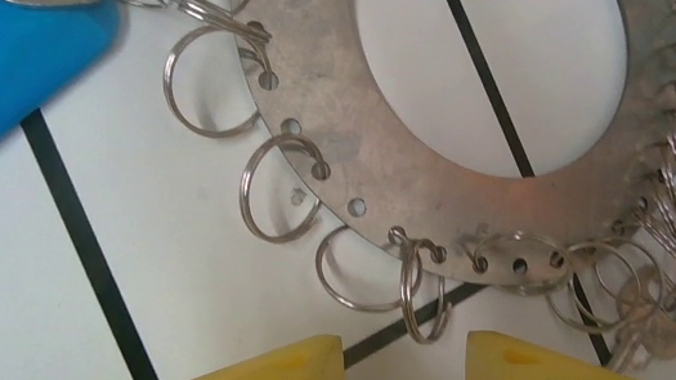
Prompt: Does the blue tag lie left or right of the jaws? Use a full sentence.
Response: The blue tag is positioned to the gripper's left.

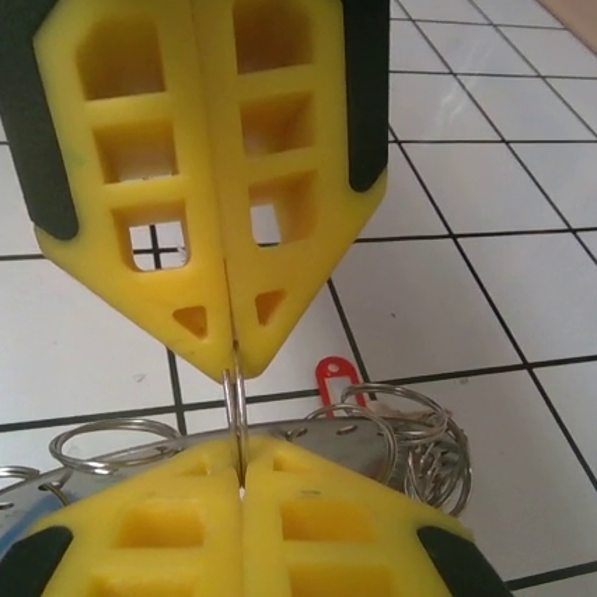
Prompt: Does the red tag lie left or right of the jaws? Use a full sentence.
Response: The red tag is positioned to the gripper's right.

